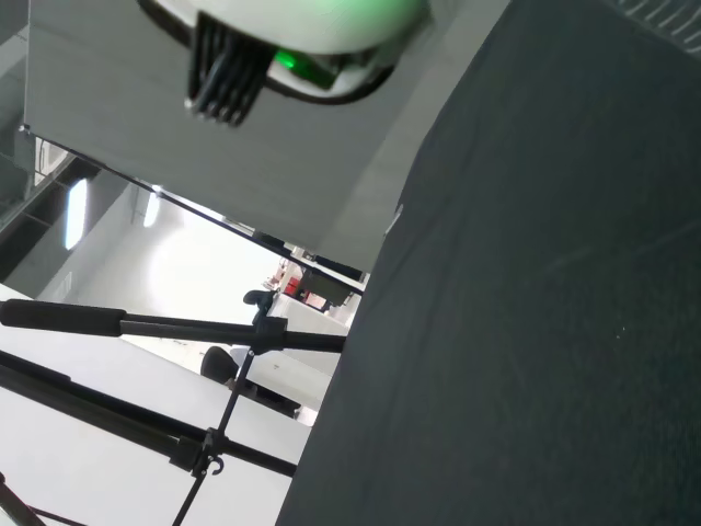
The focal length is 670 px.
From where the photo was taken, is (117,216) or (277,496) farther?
(117,216)

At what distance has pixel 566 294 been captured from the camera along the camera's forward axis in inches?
9.35

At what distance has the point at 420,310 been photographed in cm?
43.6

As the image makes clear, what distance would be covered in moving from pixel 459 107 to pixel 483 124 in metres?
0.178

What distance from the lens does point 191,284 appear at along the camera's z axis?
7.423m

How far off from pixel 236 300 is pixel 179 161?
5491mm

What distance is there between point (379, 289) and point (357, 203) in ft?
4.481

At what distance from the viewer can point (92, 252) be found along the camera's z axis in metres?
7.399

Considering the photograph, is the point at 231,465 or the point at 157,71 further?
the point at 231,465

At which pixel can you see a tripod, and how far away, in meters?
(218, 330), 0.722 meters

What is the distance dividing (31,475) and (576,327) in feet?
6.640

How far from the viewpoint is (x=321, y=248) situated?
88.76 inches

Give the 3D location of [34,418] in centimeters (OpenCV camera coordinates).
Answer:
(-96.6, 46.6, 204.6)

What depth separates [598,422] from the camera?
0.181 metres

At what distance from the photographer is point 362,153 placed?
1.789 meters

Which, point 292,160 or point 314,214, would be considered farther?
point 314,214

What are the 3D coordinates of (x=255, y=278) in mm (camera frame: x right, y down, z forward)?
(-1091, 163, 7452)

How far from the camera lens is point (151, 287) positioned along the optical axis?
7405mm
